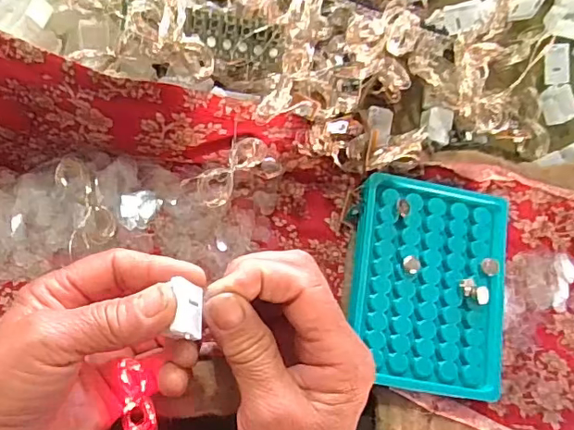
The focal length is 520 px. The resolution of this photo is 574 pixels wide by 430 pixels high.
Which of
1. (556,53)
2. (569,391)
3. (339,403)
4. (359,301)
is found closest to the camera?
(339,403)

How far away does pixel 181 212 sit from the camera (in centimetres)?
32.8

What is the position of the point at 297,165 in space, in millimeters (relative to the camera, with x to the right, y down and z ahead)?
(4, -31, 356)

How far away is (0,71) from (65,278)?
0.369 ft

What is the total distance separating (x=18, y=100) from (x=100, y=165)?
61mm

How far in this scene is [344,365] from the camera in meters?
0.238

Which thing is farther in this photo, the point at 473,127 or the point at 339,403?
the point at 473,127

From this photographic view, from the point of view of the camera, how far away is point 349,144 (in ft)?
1.173

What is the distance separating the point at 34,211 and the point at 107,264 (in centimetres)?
8.6

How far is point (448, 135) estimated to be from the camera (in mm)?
396

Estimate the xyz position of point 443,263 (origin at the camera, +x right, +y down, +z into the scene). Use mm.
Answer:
(97, 33, 353)

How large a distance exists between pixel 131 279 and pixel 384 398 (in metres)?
0.183

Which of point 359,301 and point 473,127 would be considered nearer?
point 359,301

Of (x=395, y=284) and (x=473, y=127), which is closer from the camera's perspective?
(x=395, y=284)

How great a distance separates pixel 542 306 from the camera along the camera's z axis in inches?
15.20

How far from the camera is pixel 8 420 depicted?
0.650ft

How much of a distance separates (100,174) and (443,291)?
22.8 cm

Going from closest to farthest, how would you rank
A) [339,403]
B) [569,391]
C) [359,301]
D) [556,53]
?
[339,403], [359,301], [569,391], [556,53]

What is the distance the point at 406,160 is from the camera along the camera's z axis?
0.375 metres

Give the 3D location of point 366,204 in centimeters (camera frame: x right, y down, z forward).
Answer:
(4.8, -0.4, 35.2)

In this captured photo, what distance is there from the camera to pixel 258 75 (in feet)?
1.086

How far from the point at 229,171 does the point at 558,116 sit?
0.852 ft

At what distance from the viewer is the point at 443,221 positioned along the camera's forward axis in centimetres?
36.2
